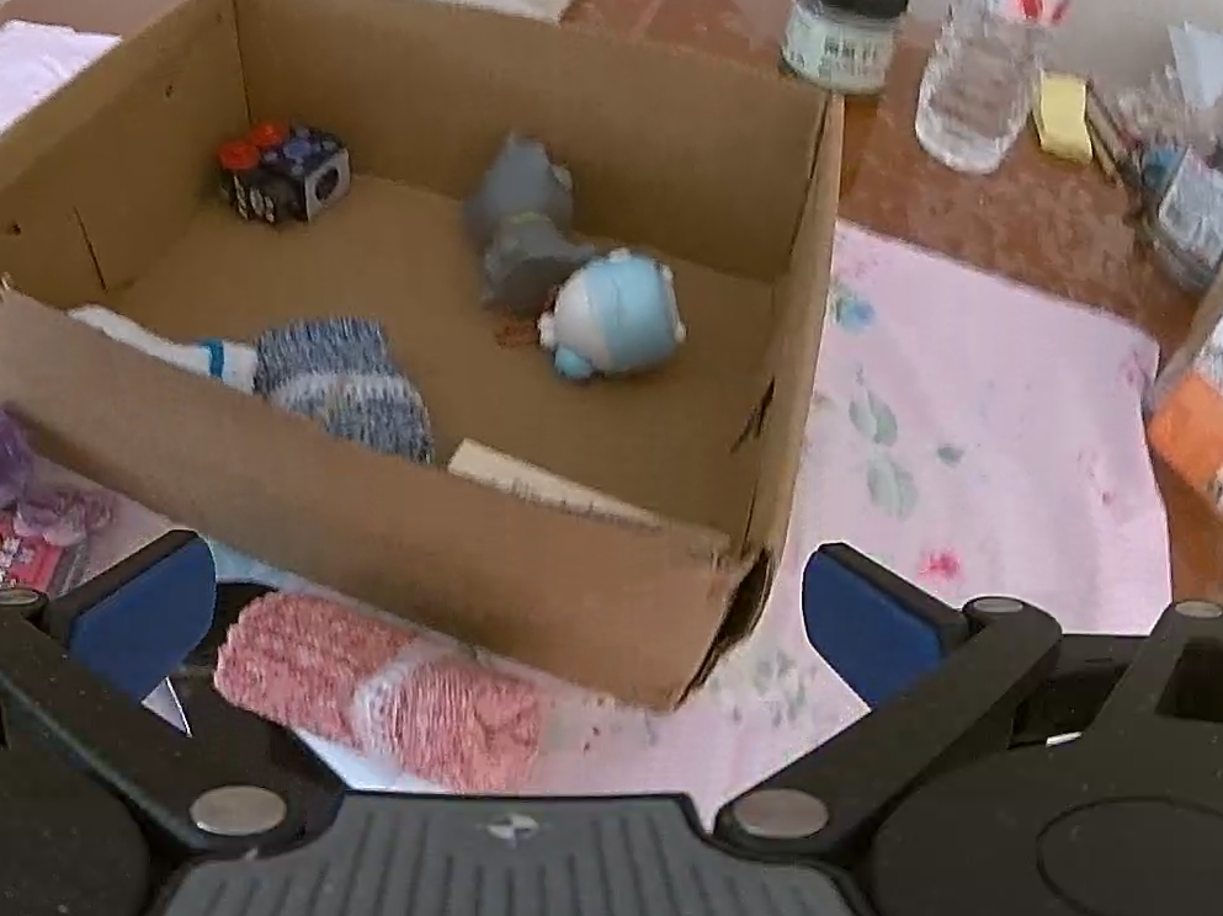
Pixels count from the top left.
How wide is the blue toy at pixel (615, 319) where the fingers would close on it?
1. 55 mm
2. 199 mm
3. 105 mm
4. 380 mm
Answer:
1
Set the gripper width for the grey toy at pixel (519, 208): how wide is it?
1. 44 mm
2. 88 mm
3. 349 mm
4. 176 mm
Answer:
1
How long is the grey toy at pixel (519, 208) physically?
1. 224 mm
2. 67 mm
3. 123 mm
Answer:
2
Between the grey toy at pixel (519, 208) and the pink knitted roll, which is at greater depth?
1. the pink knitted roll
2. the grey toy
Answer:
2
